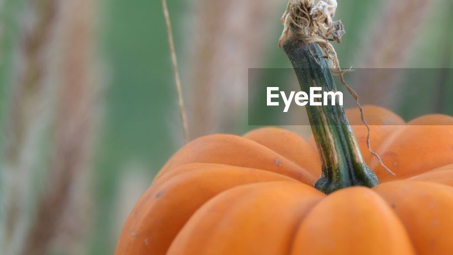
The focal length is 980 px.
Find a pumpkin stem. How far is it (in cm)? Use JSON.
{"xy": [329, 121], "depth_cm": 16.3}
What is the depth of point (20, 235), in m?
0.208
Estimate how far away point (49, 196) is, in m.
0.209
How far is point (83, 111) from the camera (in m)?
0.233
